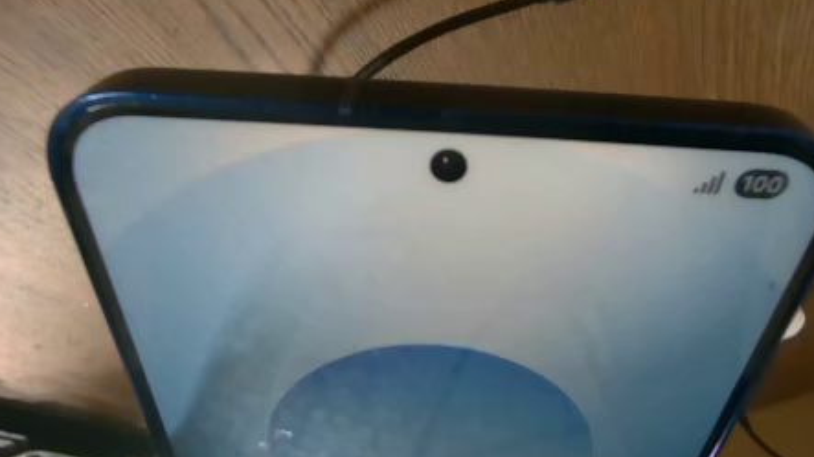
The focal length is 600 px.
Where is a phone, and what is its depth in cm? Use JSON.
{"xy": [451, 285], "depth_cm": 6.2}
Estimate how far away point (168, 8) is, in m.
0.198
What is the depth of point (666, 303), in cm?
6.2
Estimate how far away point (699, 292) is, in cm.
6.2
